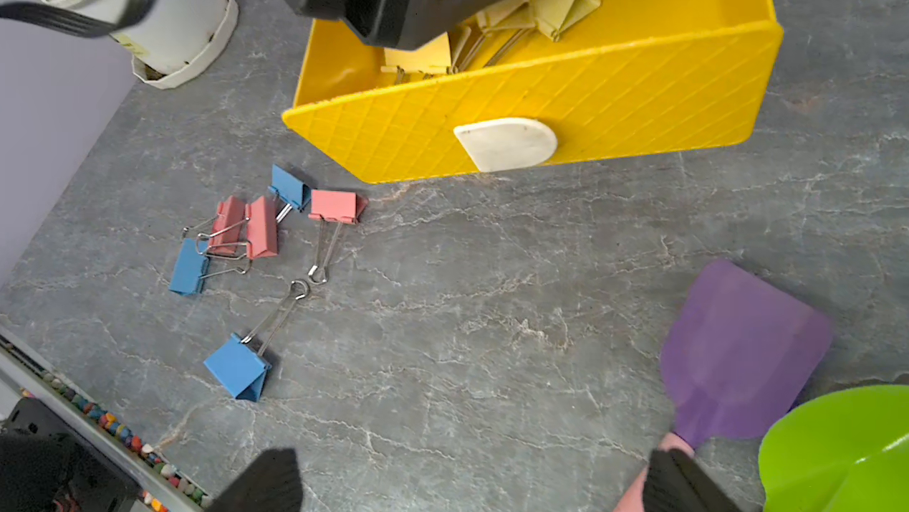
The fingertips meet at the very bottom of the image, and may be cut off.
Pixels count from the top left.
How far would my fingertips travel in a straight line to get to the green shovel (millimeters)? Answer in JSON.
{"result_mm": 269}
